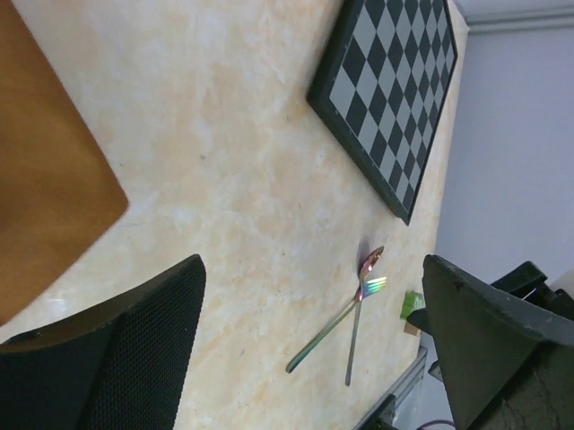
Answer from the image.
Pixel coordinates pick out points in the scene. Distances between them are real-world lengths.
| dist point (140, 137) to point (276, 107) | 13 centimeters. |
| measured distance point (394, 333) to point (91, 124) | 61 centimeters. |
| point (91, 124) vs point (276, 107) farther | Point (276, 107). |
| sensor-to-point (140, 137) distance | 23 centimeters. |
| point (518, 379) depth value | 8 centimeters. |
